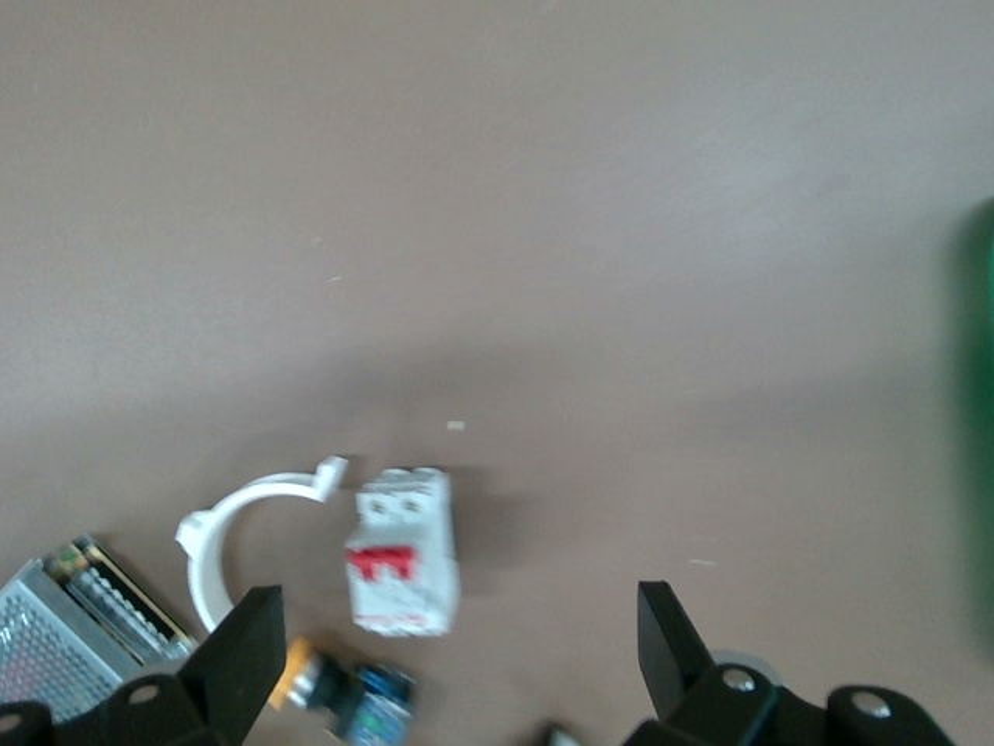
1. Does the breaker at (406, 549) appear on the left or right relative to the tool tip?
Left
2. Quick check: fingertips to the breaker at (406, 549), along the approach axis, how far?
Around 11.6 cm
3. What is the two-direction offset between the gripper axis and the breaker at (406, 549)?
Left 3.3 cm / down 3.6 cm
